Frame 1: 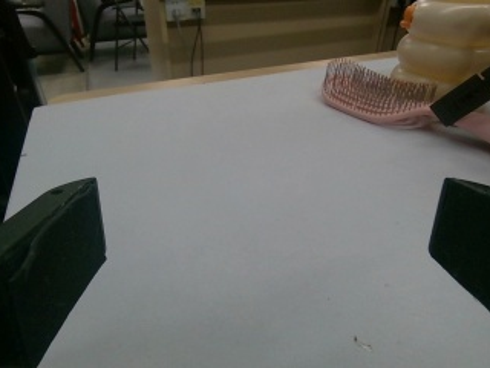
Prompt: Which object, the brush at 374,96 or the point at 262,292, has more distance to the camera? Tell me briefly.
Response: the brush at 374,96

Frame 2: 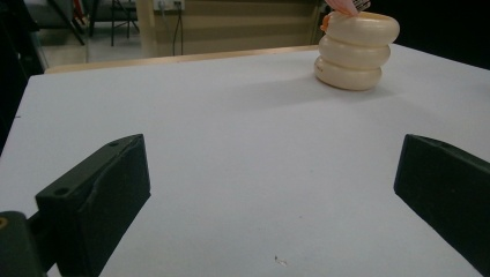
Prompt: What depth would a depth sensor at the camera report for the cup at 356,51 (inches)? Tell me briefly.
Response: Maybe 13.6 inches.

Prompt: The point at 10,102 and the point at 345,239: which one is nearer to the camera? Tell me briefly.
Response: The point at 345,239, it seems.

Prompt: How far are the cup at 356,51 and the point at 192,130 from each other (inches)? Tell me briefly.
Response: About 9.9 inches.

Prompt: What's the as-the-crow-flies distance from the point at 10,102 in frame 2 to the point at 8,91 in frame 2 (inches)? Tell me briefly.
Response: I'd say 1.8 inches.

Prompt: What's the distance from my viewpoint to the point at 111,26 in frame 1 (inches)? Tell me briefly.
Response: 124.6 inches, roughly.

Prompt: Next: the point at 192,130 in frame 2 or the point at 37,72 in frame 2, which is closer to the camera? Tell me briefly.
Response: The point at 192,130 in frame 2 is nearer.

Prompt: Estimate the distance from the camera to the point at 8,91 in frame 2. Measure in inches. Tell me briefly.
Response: That's 42.9 inches.

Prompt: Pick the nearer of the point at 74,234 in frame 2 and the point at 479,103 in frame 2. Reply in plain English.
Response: The point at 74,234 in frame 2, by the look of it.

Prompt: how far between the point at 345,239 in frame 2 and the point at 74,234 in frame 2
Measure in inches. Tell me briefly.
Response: That's roughly 6.2 inches.

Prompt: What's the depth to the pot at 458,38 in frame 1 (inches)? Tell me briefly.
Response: It's 12.4 inches away.

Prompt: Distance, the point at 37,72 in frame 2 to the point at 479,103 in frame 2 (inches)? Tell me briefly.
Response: Roughly 64.2 inches in a straight line.

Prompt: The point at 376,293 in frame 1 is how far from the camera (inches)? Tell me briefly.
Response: 6.5 inches from the camera.

